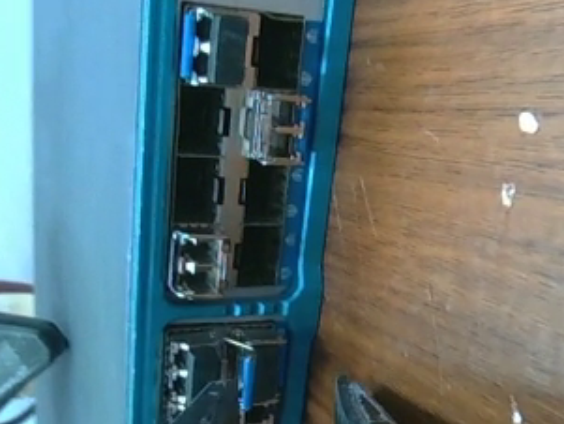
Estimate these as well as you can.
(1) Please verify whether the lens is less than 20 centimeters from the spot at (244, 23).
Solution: Yes.
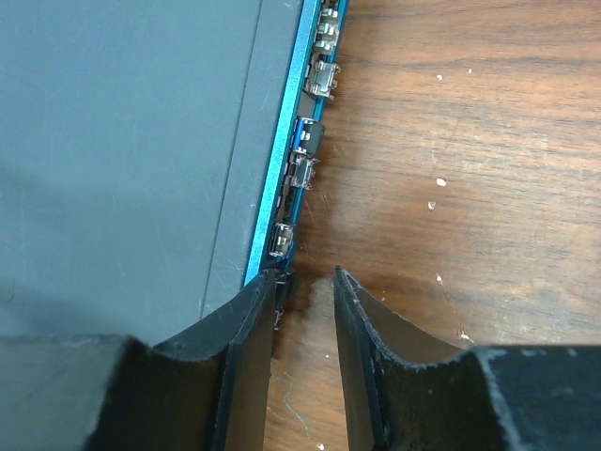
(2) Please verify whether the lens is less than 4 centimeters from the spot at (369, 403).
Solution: No.
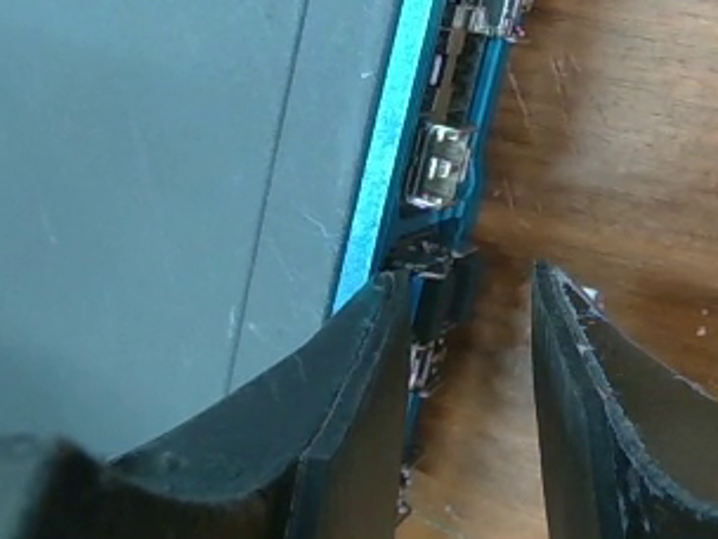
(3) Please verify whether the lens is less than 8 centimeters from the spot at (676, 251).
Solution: No.
